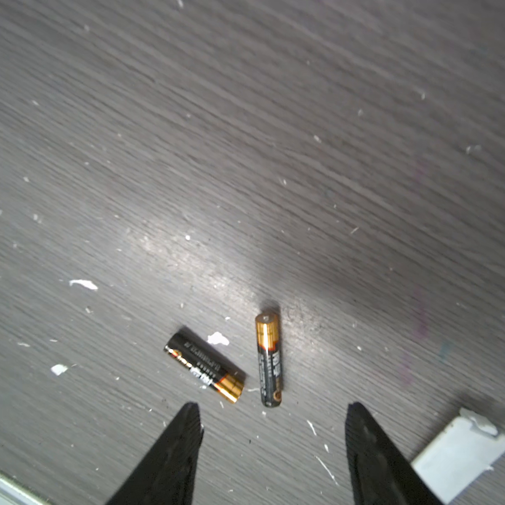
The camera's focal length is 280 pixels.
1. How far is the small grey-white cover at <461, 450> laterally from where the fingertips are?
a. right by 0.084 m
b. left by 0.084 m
a
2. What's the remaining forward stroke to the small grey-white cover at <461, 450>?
0.012 m
